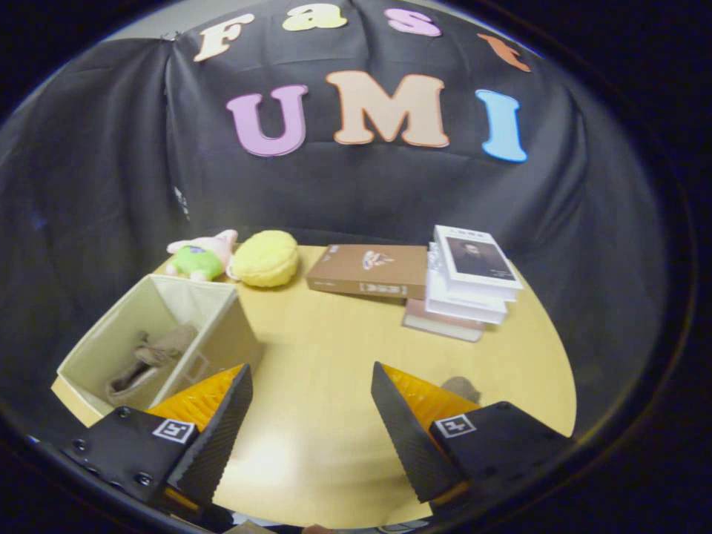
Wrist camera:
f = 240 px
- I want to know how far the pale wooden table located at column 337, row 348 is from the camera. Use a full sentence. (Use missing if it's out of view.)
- From where the picture was taken, the pale wooden table located at column 337, row 348 is about 397mm away.
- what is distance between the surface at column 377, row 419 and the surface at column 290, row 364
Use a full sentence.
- A straight line from the surface at column 377, row 419 to the surface at column 290, row 364 would be 175mm long.
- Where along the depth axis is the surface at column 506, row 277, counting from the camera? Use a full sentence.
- Seen from the camera, the surface at column 506, row 277 lies at a depth of 430mm.
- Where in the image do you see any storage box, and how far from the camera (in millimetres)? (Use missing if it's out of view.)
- column 205, row 297, 310mm
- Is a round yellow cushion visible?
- yes
